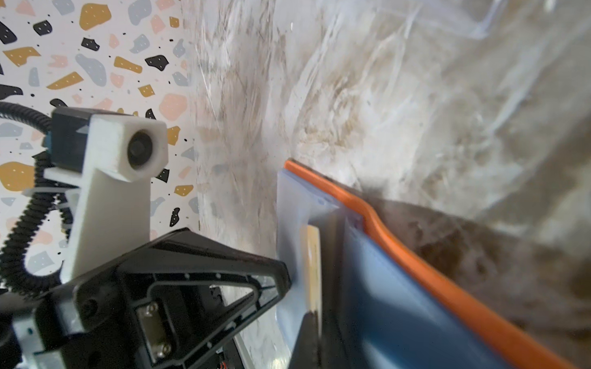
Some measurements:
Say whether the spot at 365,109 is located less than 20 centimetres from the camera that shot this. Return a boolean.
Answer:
true
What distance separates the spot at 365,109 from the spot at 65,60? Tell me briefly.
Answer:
Just about 69.9 centimetres.
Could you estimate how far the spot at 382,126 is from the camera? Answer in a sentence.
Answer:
The camera is 8.8 centimetres from the spot at 382,126.
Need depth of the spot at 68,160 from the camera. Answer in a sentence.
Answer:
The camera is 15.1 centimetres from the spot at 68,160.
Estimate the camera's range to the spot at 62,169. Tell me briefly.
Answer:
15.7 centimetres, roughly.
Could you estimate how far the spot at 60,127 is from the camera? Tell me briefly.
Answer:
Depth: 14.9 centimetres.
